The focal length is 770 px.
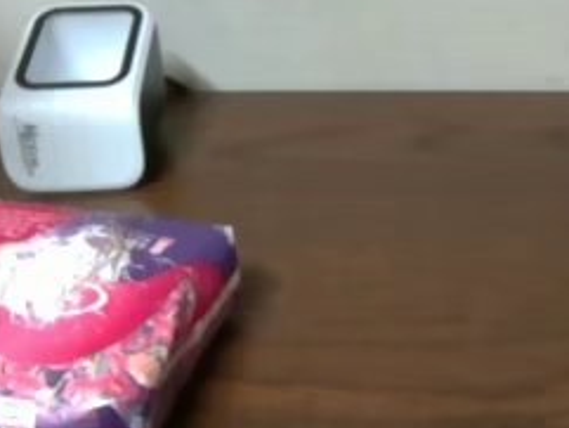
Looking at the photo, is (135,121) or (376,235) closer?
(376,235)

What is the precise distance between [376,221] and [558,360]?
0.146 m

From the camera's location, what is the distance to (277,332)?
1.209 ft

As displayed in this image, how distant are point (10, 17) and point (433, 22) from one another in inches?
12.95

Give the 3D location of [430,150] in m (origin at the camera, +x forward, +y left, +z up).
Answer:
(0.510, -0.100, 0.043)

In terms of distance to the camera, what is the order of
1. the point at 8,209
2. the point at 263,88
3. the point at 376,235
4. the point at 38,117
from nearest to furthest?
1. the point at 8,209
2. the point at 376,235
3. the point at 38,117
4. the point at 263,88

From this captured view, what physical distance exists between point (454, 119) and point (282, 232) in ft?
0.592

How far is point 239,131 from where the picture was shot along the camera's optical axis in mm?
560

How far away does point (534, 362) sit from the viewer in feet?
1.086

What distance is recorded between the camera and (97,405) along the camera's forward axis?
0.899ft

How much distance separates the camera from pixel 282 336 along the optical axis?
0.365 metres

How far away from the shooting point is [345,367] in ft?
1.123

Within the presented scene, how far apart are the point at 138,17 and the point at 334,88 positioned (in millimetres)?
165

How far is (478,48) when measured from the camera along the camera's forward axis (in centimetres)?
57.7

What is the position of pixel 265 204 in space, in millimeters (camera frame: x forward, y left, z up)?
(472, 10, 6)

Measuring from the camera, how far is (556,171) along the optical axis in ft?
1.551

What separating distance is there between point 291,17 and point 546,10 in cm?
19.3

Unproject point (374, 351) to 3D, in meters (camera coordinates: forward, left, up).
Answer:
(0.349, -0.042, -0.063)

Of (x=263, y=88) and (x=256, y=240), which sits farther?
(x=263, y=88)

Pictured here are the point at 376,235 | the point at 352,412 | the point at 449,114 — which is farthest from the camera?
the point at 449,114

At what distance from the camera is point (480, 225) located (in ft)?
1.404

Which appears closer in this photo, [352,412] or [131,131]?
[352,412]

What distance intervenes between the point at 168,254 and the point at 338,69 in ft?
1.055
